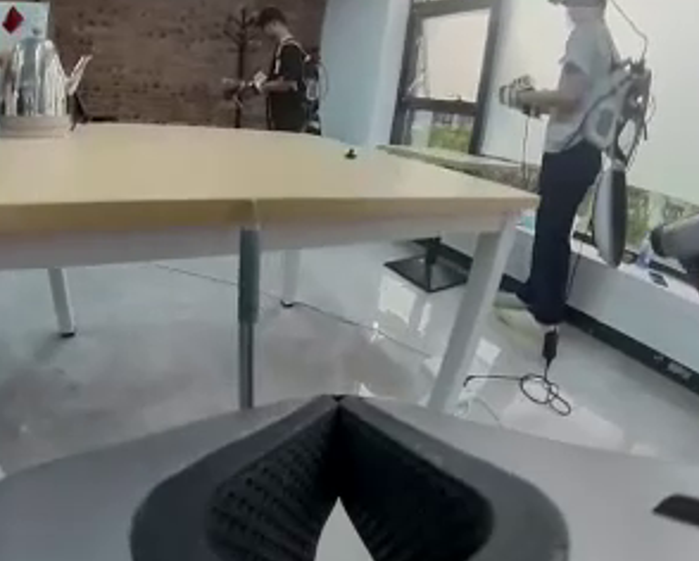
Looking at this photo, would you say the metal kettle seen at column 32, row 77 is nearer to the camera than the grey floor seen at column 108, row 357?
A. No B. Yes
Answer:
B
Of the surface at column 177, row 32 and the surface at column 657, row 219, which has the smaller depth?
A. the surface at column 177, row 32 B. the surface at column 657, row 219
Answer:
B
I'm trying to figure out if the surface at column 41, row 312 or the surface at column 96, row 62 is closer to the camera. Which?
A. the surface at column 96, row 62 B. the surface at column 41, row 312
Answer:
B
Is the surface at column 441, row 322 at a shallower depth than the surface at column 198, row 310?
A. No B. Yes
Answer:
A
Find the distance between the grey floor seen at column 108, row 357 and the metal kettle seen at column 32, row 77.
A. 5 feet B. 1 foot C. 3 feet
Answer:
C
Guess how far the surface at column 388, row 91 is from the lens.
A. 9 feet B. 6 feet
Answer:
A
